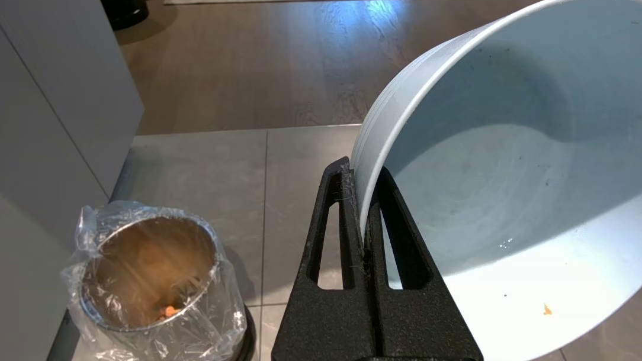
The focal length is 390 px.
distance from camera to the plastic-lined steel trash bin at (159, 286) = 71cm.
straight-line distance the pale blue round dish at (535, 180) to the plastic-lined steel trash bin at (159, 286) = 68cm.
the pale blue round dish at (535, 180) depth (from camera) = 20cm.
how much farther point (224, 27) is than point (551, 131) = 154cm.
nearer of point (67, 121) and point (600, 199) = Point (600, 199).
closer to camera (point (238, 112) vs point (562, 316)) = Point (562, 316).
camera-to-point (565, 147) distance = 19cm.
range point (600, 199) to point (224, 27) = 179cm.
